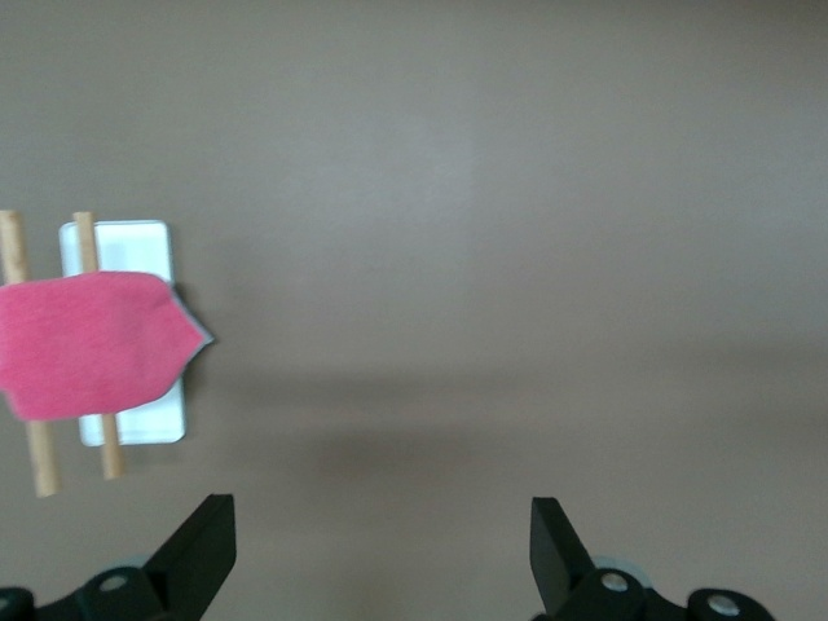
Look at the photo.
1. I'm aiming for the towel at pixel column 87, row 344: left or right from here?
Left
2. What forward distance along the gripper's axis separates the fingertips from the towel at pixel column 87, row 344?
Approx. 0.274 m
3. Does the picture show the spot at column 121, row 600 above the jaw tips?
No
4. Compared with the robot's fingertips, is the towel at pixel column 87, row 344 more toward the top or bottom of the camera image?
Top
